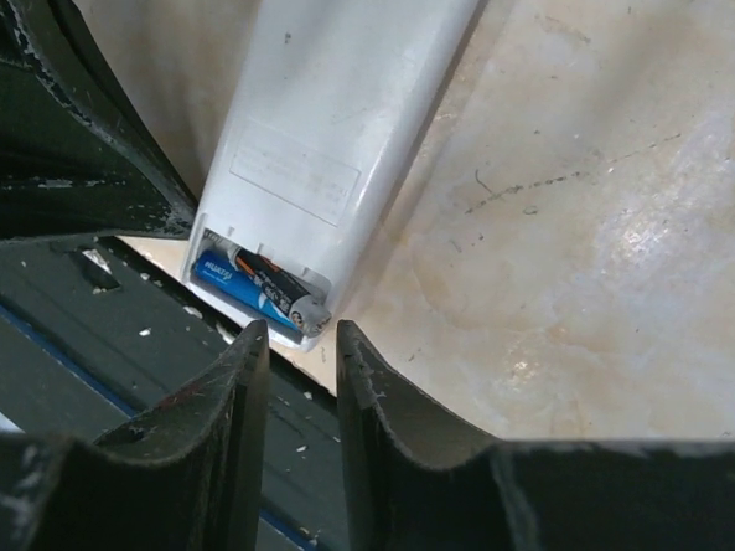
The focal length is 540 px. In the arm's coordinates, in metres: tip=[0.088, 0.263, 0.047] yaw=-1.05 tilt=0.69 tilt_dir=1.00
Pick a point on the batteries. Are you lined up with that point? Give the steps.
Batteries: at (262, 284)
Where the gripper would land, going straight down: (328, 306)
Gap right in the picture ≈ -0.023 m
Gap up in the picture ≈ 0.005 m
Picture right, in the arm's axes = (cos(yaw), sin(yaw)) = (cos(-1.05), sin(-1.05)) = (0.498, -0.867)
Picture up, in the arm's axes = (-sin(yaw), cos(yaw)) = (0.867, 0.498)
Move = gap right × picture right + gap up × picture up = -0.023 × (0.498, -0.867) + 0.005 × (0.867, 0.498) = (-0.007, 0.022) m
New position = tip + move = (0.088, 0.263) + (-0.007, 0.022) = (0.081, 0.285) m
Distance to move = √((-0.007)² + 0.022²) = 0.023 m
Lined up (within 0.02 m)? 0.023 ≥ 0.02, so no
